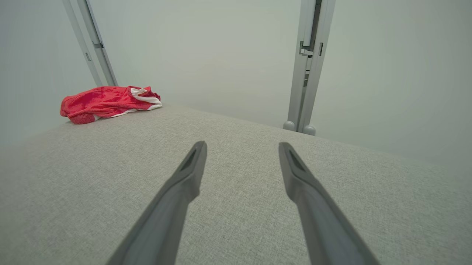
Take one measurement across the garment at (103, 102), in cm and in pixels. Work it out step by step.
Real size ≈ 22.5 cm
Edges: (60, 112), (154, 92)
Apparent size = √((154 − 60)² + (112 − 92)²) = 96 px
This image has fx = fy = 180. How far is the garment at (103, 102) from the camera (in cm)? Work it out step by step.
Distance from the camera = focal length × real size / apparent size = 180 × 22.5 / 96 = 42.2 cm
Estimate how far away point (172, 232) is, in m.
0.06
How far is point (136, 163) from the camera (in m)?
0.28
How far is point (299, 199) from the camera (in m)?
0.08
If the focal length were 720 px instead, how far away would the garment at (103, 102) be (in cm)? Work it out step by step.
Distance from the camera = focal length × real size / apparent size = 720 × 22.5 / 96 = 168.8 cm
